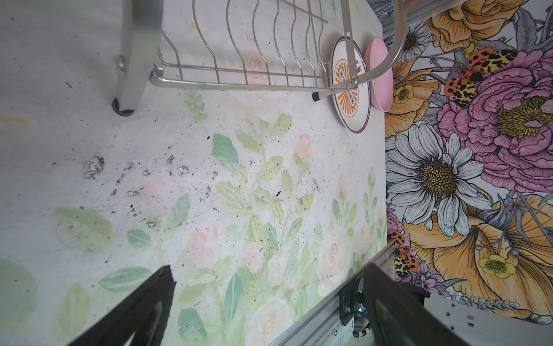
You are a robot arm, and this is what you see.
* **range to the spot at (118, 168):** 17 cm
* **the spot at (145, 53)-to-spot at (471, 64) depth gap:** 48 cm
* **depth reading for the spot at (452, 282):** 60 cm
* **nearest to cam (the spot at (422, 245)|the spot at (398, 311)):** The spot at (398, 311)
